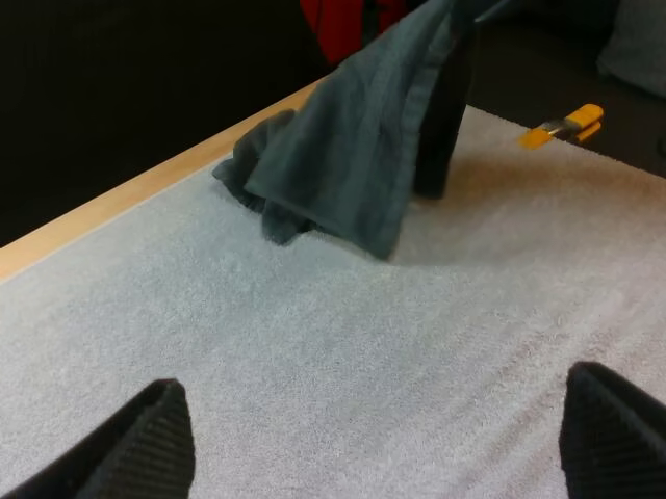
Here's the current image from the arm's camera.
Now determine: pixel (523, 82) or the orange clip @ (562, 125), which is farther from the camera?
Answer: pixel (523, 82)
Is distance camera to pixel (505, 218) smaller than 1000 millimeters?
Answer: yes
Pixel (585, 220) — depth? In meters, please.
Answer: 0.641 meters
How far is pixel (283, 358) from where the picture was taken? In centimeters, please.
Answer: 54.1 centimeters
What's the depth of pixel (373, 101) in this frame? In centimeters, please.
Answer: 57.4 centimeters
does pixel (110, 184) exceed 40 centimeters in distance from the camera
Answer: yes
